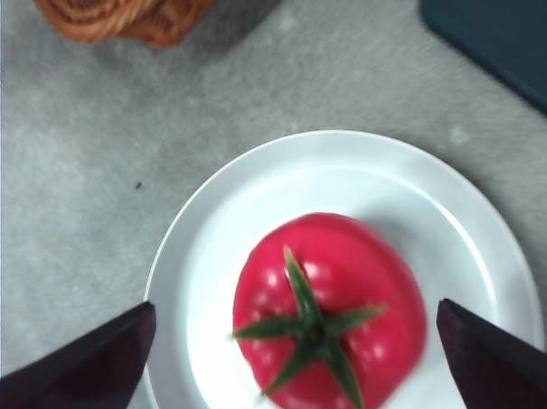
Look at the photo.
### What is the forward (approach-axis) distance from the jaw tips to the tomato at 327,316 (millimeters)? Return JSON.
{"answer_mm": 17}

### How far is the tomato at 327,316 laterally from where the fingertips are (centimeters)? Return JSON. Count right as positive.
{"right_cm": 1.0}

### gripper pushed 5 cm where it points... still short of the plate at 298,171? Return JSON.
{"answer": true}

